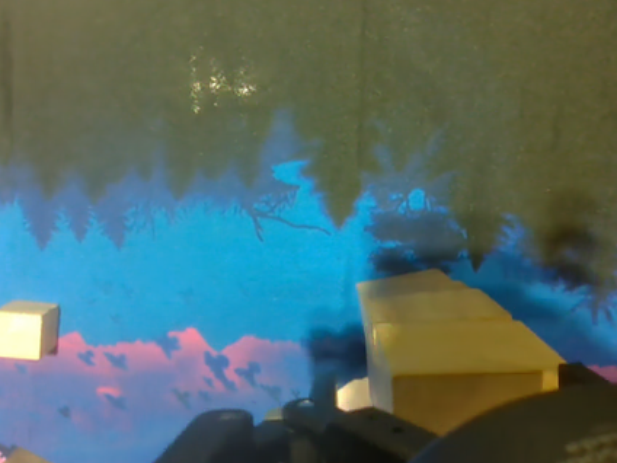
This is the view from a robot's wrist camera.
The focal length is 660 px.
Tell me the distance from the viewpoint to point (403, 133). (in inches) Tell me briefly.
Depth: 17.2 inches.
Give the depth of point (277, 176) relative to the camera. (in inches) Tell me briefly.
The camera is 17.3 inches from point (277, 176).
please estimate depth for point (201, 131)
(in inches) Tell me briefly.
Roughly 17.1 inches.
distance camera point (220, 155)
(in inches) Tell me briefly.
I'd say 17.2 inches.
